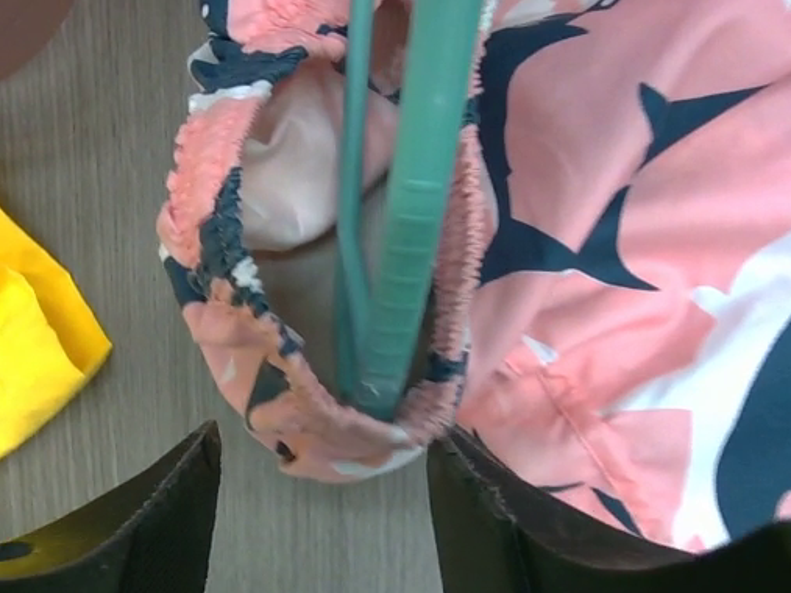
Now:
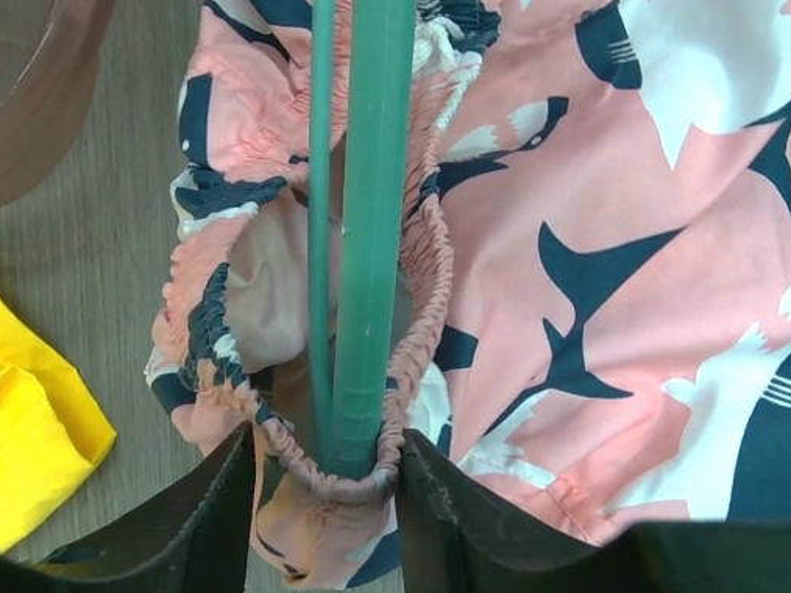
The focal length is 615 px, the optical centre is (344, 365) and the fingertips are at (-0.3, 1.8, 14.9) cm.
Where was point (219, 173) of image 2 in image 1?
[238, 44]
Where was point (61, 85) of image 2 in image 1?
out of view
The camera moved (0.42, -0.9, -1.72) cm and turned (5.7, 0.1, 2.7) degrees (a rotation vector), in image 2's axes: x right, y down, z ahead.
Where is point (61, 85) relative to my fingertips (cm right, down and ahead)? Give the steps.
Same point in image 1: out of view, so can't triangulate
Depth by eye ≈ 19.7 cm
Right of the camera ≈ -9.2 cm
Down from the camera ≈ -9.1 cm
From the fingertips = (right, down, depth) - fingertips = (-9.2, -9.1, 19.7) - (-0.3, 1.8, 14.9) = (-8.9, -10.9, 4.8) cm
Would closing now pinch that exact spot? no
